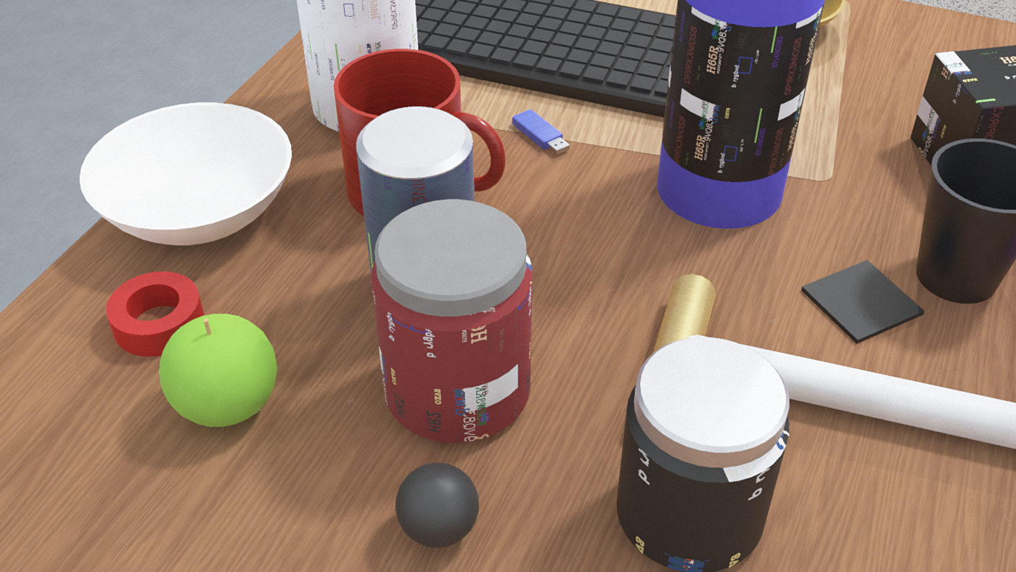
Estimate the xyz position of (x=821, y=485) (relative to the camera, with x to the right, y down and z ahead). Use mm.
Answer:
(170, 108, 615)

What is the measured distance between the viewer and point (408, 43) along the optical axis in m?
0.81

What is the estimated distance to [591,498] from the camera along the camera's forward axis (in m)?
0.61

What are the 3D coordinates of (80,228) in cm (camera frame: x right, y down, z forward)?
(-73.9, -10.0, 196.0)

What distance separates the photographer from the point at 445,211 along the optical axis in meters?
0.60

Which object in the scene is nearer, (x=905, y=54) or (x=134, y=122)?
(x=134, y=122)

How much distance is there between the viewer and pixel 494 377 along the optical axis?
0.60 metres

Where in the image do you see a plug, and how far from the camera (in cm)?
(540,131), 83.7 cm

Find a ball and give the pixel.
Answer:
(437, 504)

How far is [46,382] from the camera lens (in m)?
0.67

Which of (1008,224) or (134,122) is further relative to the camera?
(134,122)

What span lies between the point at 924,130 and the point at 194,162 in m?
0.53

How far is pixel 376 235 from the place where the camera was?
66.2 cm

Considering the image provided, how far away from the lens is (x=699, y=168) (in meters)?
0.74

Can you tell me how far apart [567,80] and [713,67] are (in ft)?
0.67

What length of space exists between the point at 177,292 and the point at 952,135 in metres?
0.53

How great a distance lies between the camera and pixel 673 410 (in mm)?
522

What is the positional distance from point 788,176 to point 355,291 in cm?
32.0

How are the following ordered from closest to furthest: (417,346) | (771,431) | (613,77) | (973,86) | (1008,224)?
(771,431) → (417,346) → (1008,224) → (973,86) → (613,77)
